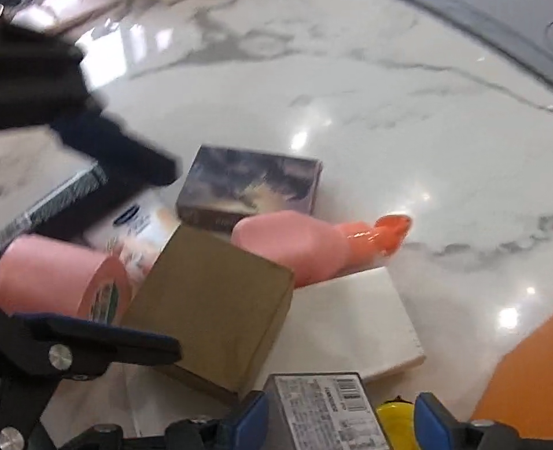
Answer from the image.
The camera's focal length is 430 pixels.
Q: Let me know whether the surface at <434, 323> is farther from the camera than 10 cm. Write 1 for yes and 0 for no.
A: 1
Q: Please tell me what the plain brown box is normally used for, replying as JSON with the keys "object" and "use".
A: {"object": "plain brown box", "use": "holding or packaging items"}
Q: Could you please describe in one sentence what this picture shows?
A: Dark gripper fingers reach over a pile of small boxes and other items, including a pink and orange object and a pink cylinder, on a shiny white marble-patterned surface.
